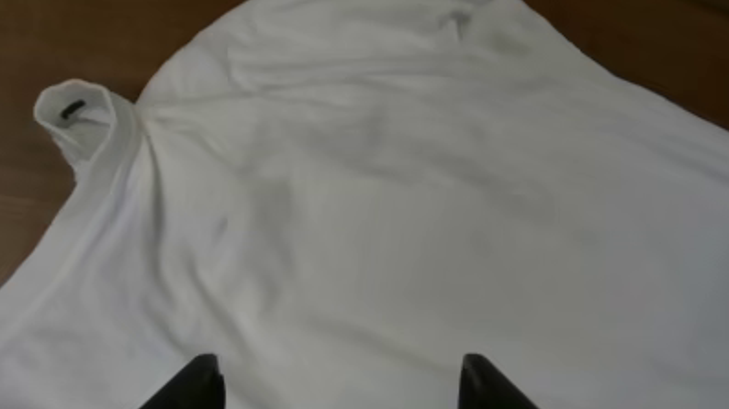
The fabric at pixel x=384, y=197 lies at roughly 31.9 centimeters from the camera.
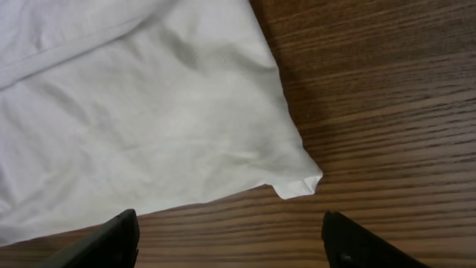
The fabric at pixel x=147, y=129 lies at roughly 17.4 centimeters from the camera.
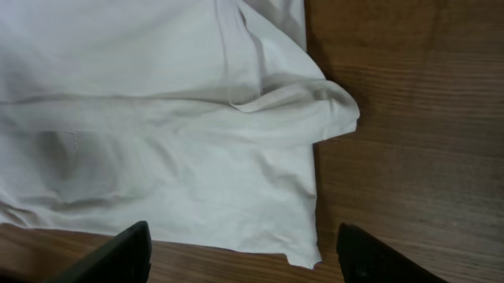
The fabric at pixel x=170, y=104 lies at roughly 24.6 centimeters from the camera.
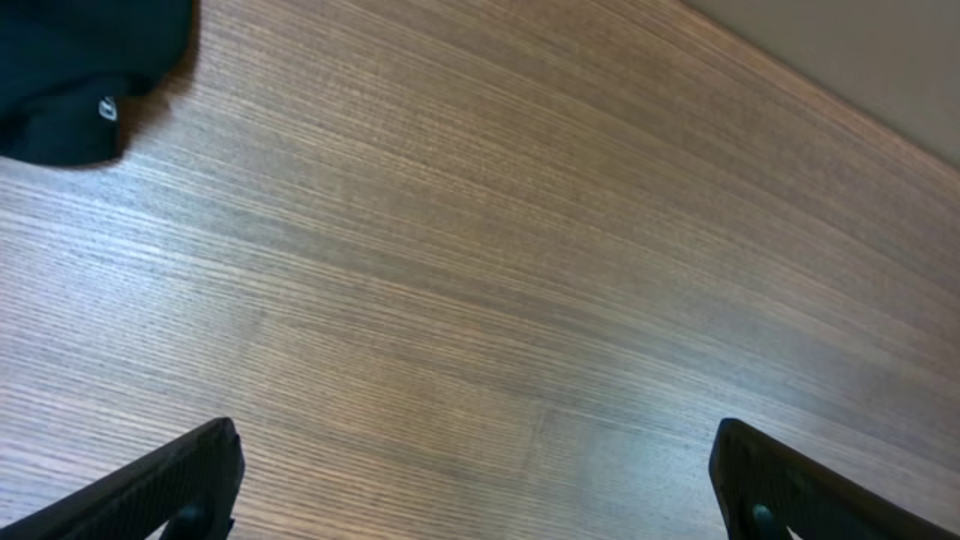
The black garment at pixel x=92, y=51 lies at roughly 21.2 centimeters from the camera.
